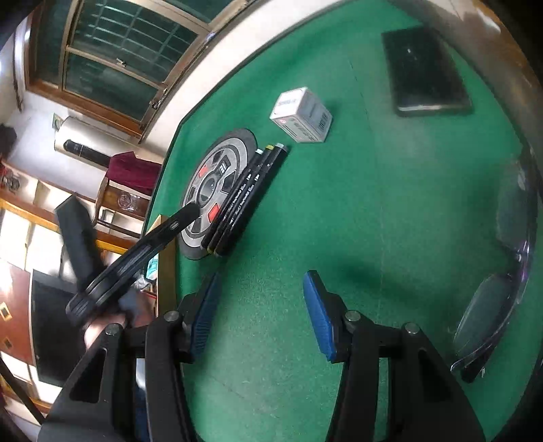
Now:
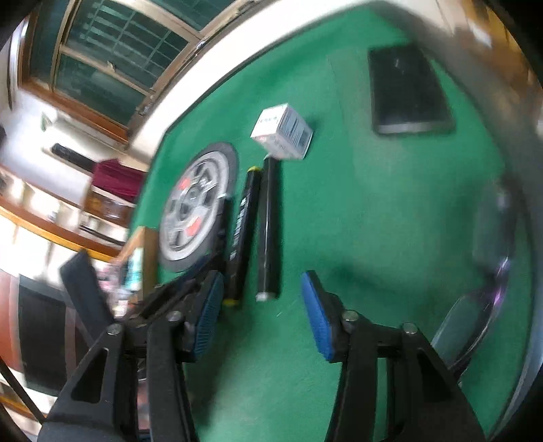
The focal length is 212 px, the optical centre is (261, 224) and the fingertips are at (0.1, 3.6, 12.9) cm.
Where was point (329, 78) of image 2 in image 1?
[346, 61]
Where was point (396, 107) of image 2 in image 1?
[414, 87]
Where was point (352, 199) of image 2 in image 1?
[373, 182]
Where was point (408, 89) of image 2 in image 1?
[425, 70]
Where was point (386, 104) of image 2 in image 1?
[405, 85]
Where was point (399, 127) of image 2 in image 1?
[419, 107]
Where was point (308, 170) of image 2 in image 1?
[329, 153]
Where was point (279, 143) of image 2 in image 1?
[299, 125]
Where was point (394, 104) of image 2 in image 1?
[412, 84]
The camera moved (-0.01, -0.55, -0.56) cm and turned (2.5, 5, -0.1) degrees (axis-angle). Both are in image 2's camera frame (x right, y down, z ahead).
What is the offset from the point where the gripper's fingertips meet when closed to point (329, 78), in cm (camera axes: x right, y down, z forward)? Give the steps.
Same point in image 1: (346, 61)
Lens distortion: too large to triangulate
Estimated depth ~ 20.0 cm
Right of the camera ~ 8.3 cm
Down from the camera ~ -17.6 cm
Offset = (right, down, depth) - fingertips = (8.3, -17.6, 20.0) - (0.1, 3.6, 12.9) = (8.2, -21.2, 7.1) cm
Between the fingers? no
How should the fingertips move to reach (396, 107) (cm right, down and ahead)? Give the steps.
Same point in image 1: (414, 87)
Lens distortion: too large to triangulate
Estimated depth ~ 12.3 cm
Right of the camera ~ 10.7 cm
Down from the camera ~ -9.3 cm
Offset = (right, down, depth) - fingertips = (10.7, -9.3, 12.3) - (0.1, 3.6, 12.9) = (10.6, -12.9, -0.6) cm
Between the fingers? no
